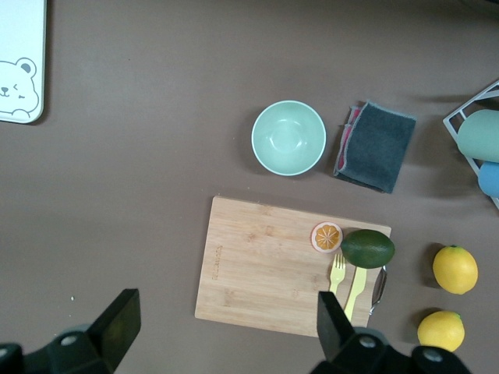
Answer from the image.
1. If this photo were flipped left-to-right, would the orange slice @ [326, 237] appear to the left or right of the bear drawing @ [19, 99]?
left
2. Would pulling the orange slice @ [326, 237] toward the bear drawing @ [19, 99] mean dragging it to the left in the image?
yes
